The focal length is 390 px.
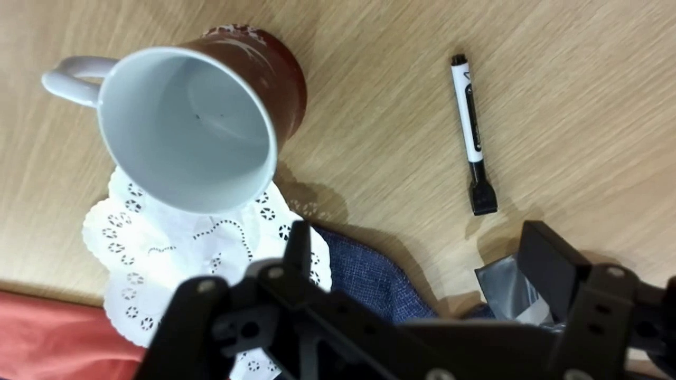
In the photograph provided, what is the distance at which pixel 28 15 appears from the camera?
0.261 m

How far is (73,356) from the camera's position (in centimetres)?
39.3

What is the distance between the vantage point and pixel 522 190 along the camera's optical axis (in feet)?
0.970

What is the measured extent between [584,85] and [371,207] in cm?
17.0

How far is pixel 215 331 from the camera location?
0.317 feet

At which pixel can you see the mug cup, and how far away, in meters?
[264, 79], 0.206 meters

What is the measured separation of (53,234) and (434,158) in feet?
1.138

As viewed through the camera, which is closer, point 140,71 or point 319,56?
point 140,71

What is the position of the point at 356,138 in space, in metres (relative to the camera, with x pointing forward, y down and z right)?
(0.289, -0.039, 0.011)

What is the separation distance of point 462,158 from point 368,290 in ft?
0.474

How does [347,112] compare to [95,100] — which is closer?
[95,100]

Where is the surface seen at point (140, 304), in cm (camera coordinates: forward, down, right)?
(36.7, 10.8, -19.0)

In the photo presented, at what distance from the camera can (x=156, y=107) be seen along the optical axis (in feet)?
0.770

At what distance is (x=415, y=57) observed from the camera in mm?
257

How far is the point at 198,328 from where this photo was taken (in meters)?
0.091

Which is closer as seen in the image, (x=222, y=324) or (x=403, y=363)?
(x=403, y=363)

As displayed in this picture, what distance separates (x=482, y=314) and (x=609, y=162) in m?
0.158

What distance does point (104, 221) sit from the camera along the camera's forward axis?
340mm
